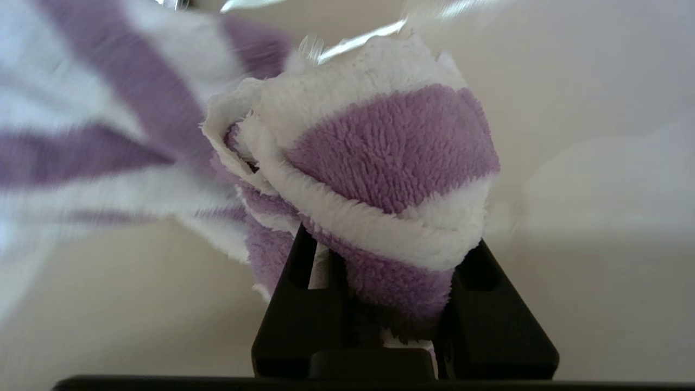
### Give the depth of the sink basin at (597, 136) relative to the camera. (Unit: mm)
185

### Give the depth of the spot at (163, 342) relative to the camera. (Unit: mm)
198

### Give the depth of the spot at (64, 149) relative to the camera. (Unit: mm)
187

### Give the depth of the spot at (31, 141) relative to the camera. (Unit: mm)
182

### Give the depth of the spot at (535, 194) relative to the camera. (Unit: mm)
185

